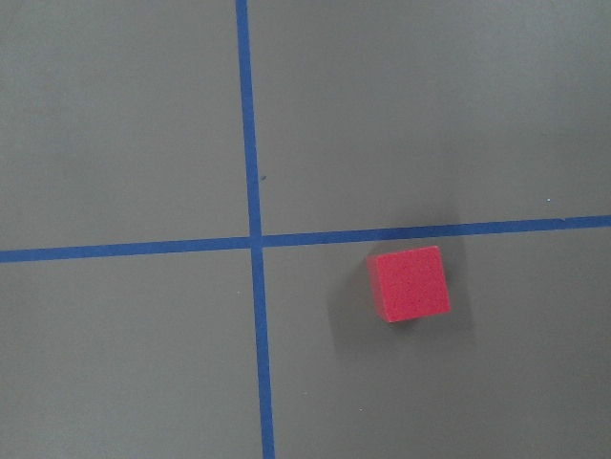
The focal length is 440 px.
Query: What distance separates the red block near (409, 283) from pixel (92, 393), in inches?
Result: 10.5 in
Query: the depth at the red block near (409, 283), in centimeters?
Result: 31.6 cm
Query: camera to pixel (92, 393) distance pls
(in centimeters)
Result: 35.8 cm
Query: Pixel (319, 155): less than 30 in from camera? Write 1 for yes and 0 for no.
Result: 1
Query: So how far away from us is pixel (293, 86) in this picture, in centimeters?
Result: 36.7 cm
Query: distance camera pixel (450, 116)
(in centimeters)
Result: 36.7 cm
